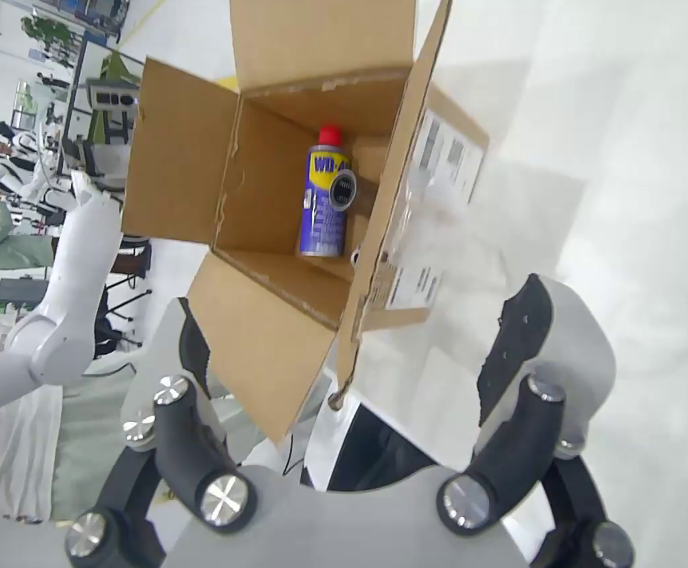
From the viewpoint of this shot, is the spot at pixel (337,194) under 10 inches away? -> no
Can you see whether the spot at pixel (190,40) or the spot at pixel (188,319) is farther from the camera? -> the spot at pixel (190,40)
Please estimate how far the spot at pixel (667,542) lies from the spot at pixel (53,465). (Unit: inches) A rough figure will do. Spell it out. -> thirty-six inches
depth of the spot at pixel (53,465) relative to the spot at pixel (611,62), how much more
(Unit: inches) A rough figure will do. Spell it out. -> thirteen inches
Tell me how far it is between the spot at pixel (188,319) and the spot at pixel (611,62). (Unit: inches) A rough figure will do. Spell it out. -> sixteen inches
Please report the distance between the lens and the spot at pixel (612,154). (Unit: inches) A rough figure will do. Spell it out. -> eleven inches
What is the distance between the spot at pixel (337,194) and the spot at pixel (612,154), measured point to point (inches)? A rough figure will do. Spell it out. -> twelve inches
